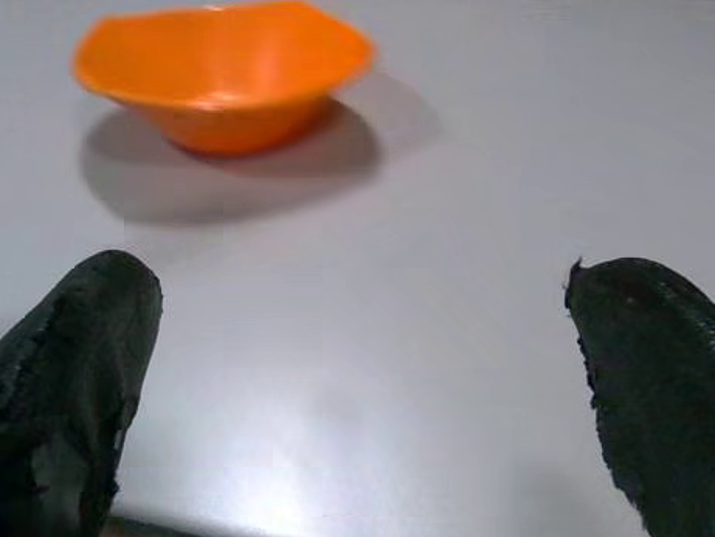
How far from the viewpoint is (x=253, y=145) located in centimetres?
35.5

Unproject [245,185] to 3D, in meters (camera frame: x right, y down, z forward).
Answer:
(-0.062, -0.046, 0.346)

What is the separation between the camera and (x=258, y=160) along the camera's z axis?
0.36 meters

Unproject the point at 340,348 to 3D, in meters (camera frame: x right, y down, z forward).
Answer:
(-0.007, 0.031, 0.249)

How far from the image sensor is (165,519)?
19.5 centimetres

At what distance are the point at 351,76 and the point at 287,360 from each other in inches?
6.40

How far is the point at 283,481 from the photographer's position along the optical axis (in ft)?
0.68

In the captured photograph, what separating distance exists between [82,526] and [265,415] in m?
0.16

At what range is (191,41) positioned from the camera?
41.3 centimetres

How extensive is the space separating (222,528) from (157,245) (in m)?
0.15

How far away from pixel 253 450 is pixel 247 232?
128mm

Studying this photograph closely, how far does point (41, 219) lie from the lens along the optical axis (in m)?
0.32

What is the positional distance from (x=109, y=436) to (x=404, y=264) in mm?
224

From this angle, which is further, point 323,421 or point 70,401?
point 323,421

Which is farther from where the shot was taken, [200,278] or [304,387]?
[200,278]

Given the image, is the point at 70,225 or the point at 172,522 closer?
the point at 172,522

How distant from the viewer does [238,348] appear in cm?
24.9

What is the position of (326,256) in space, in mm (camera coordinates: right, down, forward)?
(-15, -6, 297)

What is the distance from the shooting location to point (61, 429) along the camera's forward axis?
6.5 centimetres

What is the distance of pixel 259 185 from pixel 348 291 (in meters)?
0.10

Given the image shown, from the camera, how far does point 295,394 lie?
231mm

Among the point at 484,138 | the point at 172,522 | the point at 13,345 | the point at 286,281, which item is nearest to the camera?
the point at 13,345

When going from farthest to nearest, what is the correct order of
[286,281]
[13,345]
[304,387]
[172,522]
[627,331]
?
[286,281]
[304,387]
[172,522]
[627,331]
[13,345]
